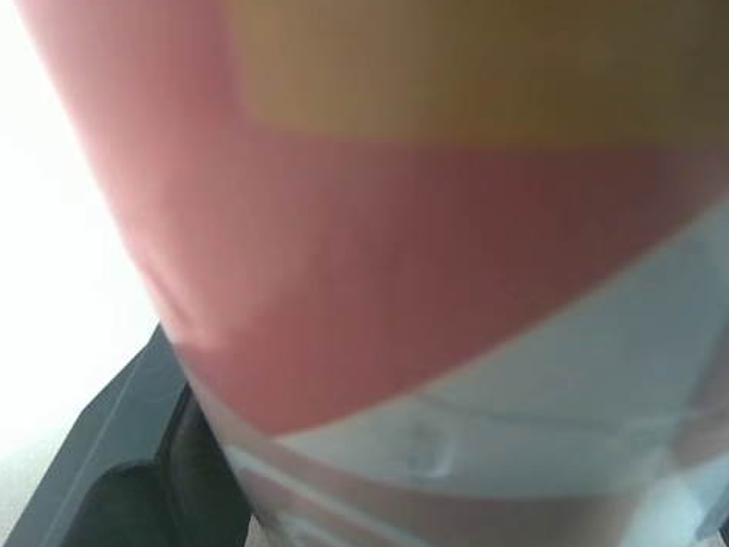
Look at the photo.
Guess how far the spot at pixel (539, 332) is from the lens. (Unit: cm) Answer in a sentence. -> The distance between the lens and the spot at pixel (539, 332) is 4.6 centimetres.
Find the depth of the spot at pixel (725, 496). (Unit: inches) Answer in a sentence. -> From the lens, the spot at pixel (725, 496) is about 2.4 inches away.
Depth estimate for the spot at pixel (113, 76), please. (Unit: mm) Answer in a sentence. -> The camera sees the spot at pixel (113, 76) at a depth of 45 millimetres.
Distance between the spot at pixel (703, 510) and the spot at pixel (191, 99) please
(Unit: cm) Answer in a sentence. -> The distance separating the spot at pixel (703, 510) and the spot at pixel (191, 99) is roughly 6.2 centimetres.
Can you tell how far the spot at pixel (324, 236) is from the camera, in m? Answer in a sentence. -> The camera sees the spot at pixel (324, 236) at a depth of 0.045 metres.
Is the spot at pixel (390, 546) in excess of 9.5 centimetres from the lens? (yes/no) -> no
